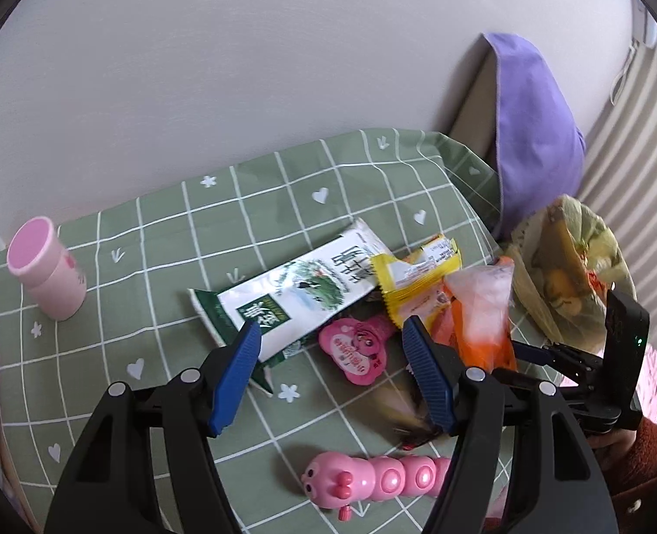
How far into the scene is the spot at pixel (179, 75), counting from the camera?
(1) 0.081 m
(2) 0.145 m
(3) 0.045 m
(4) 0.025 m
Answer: 2
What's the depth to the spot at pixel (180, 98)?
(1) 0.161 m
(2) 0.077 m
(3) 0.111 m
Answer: 1
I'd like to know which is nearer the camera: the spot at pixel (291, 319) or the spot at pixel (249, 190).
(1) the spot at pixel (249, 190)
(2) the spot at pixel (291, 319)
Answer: 2
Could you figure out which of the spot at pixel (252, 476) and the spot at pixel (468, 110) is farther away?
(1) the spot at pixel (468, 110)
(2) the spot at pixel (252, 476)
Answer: 1
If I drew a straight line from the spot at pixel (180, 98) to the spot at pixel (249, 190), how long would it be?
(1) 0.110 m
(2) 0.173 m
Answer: 1
